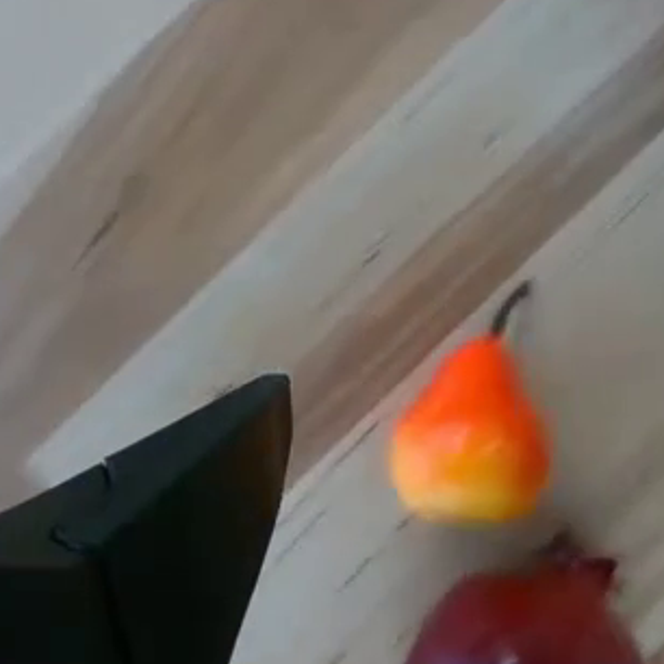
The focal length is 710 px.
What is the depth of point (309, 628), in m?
0.157
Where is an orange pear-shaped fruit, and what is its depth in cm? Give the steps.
Position in the image: (467, 454)
Endpoints: (403, 415), (528, 400)
Apparent size = √((528 - 403)² + (415 - 400)²) = 126 px
True size ≈ 2.4 cm
Depth = focal length × true size / apparent size = 710 × 2.4 / 126 = 13.5 cm
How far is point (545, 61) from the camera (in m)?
0.149
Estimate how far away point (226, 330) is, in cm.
14.9
